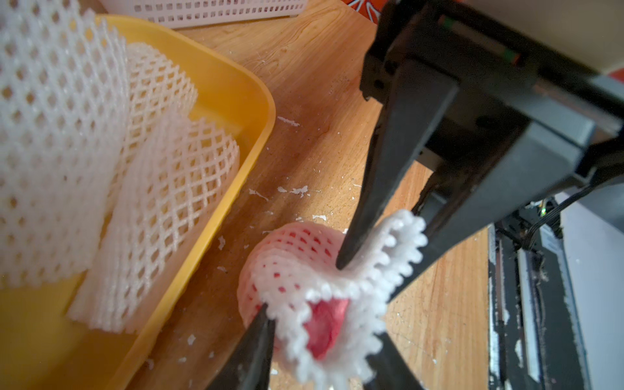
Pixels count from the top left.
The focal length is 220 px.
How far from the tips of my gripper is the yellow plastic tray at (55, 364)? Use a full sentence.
Distance from the claw tips to the yellow plastic tray at (55, 364) is estimated at 157 millimeters.
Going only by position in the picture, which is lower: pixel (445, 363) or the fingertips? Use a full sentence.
Pixel (445, 363) is lower in the picture.
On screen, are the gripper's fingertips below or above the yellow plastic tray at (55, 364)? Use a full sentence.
The gripper's fingertips appear above the yellow plastic tray at (55, 364) in the picture.
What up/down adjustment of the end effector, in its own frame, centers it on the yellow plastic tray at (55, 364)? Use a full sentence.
The gripper's vertical error to the yellow plastic tray at (55, 364), expressed in its own frame, is 51 millimeters down.
